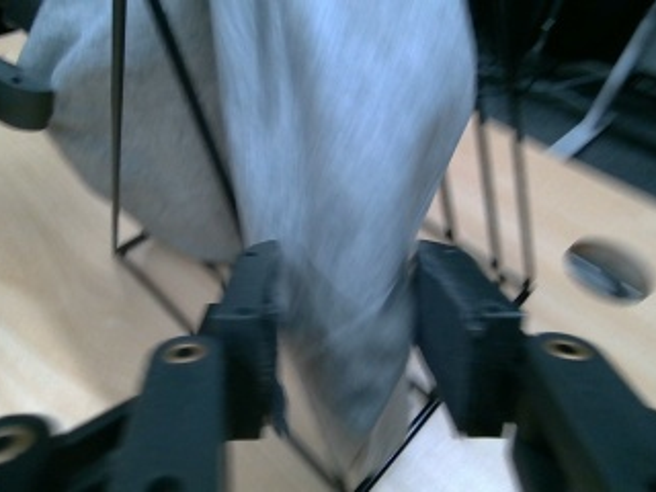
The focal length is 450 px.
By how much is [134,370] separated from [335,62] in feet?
0.598

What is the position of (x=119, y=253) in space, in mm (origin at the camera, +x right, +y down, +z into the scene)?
(-125, 4, 263)

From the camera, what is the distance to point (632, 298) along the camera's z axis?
10.72 inches

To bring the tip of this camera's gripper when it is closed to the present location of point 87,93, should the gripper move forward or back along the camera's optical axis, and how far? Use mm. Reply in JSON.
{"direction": "forward", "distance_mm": 56}

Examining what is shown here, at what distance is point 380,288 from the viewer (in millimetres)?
91

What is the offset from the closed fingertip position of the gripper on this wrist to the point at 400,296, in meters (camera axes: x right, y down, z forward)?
(0.011, 0.004, -0.018)

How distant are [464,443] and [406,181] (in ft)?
0.497

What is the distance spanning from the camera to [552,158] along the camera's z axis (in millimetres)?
352

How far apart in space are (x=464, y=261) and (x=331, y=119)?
4.5 cm

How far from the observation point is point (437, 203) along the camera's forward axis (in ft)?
1.025

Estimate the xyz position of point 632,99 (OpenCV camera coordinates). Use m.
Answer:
(1.089, -0.526, 1.633)

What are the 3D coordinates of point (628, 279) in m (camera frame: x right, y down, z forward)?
(0.190, 0.021, 0.289)

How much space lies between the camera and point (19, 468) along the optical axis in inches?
1.93

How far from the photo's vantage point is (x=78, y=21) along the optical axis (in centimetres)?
16.0

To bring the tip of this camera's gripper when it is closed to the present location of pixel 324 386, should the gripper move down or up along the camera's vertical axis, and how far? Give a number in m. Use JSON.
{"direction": "down", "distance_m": 0.027}

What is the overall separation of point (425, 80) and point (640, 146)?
1.683 metres

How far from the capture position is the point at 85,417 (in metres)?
0.201

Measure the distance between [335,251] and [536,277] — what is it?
0.215 m

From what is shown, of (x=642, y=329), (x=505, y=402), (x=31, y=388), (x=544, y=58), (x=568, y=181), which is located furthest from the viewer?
(x=544, y=58)

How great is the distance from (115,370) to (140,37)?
155 millimetres

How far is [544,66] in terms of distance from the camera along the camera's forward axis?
174.7 centimetres

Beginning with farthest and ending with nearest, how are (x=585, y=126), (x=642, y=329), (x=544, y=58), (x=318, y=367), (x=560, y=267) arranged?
(x=544, y=58) → (x=585, y=126) → (x=560, y=267) → (x=642, y=329) → (x=318, y=367)

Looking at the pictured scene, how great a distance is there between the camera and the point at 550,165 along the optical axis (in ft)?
1.136

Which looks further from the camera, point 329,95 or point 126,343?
point 126,343

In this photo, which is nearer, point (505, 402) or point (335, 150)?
point (505, 402)

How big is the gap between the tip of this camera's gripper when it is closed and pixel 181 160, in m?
0.100

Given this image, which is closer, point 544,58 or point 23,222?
point 23,222
